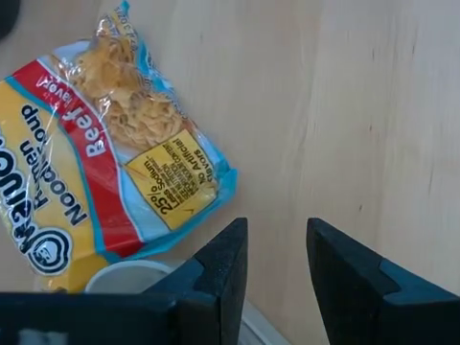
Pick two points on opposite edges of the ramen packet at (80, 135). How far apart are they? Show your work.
Physical span ≈ 12.1 cm
Edge pixels: (34, 60), (153, 253)
Span in the image = √((153 − 34)² + (253 − 60)²) = 227 px
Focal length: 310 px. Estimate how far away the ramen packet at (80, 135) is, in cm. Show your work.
Depth = focal length × physical span / span in the image = 310 × 12.1 / 227 = 16.5 cm
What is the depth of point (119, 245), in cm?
15.4
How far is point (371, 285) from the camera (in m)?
0.062
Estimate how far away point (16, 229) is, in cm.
15.5
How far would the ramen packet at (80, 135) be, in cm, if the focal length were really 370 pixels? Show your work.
Depth = focal length × physical span / span in the image = 370 × 12.1 / 227 = 19.7 cm
